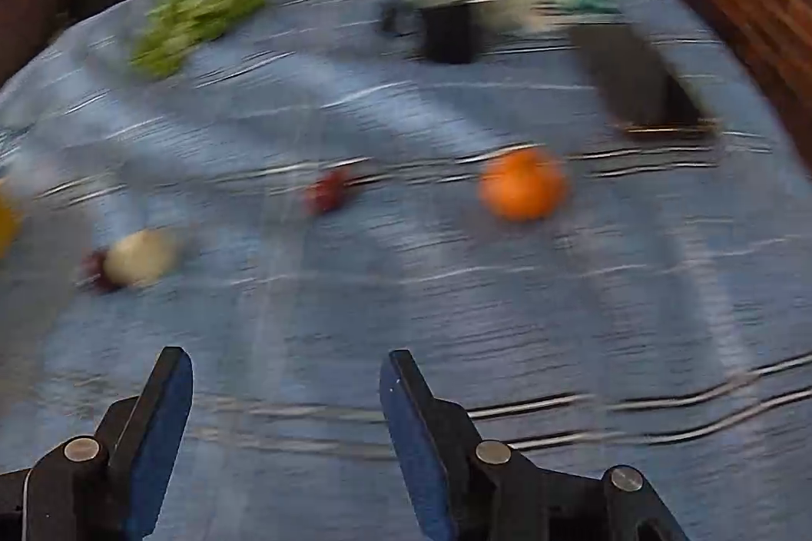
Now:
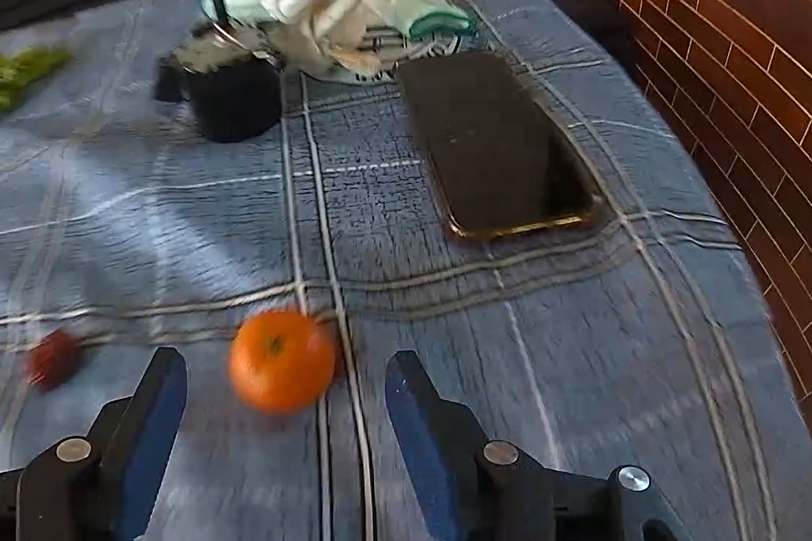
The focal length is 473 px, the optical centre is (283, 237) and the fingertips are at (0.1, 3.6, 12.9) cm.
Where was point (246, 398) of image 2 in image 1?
[506, 208]
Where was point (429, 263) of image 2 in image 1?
[608, 146]
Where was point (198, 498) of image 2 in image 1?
[476, 272]
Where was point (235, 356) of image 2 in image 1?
[492, 185]
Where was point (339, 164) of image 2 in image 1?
[534, 83]
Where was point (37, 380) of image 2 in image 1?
[320, 206]
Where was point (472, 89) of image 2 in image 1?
[624, 43]
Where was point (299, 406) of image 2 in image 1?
[543, 216]
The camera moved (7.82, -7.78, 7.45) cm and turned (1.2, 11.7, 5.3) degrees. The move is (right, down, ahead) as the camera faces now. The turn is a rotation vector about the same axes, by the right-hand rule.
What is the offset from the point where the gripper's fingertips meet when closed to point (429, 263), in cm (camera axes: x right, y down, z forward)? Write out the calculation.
Match in image 1: (608, 146)
Lens distortion: too large to triangulate
Depth ≈ 19.8 cm
Right of the camera ≈ 6.3 cm
Down from the camera ≈ 1.1 cm
Offset = (right, down, depth) - fingertips = (6.3, 1.1, 19.8) - (0.1, 3.6, 12.9) = (6.2, -2.5, 6.9) cm
Between the fingers? no
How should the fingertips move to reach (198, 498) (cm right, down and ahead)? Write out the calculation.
Match in image 1: (476, 272)
Lens distortion: too large to triangulate
Depth ≈ 15.1 cm
Right of the camera ≈ -3.1 cm
Down from the camera ≈ 9.5 cm
Offset = (right, down, depth) - fingertips = (-3.1, 9.5, 15.1) - (0.1, 3.6, 12.9) = (-3.2, 5.9, 2.2) cm
Between the fingers? no
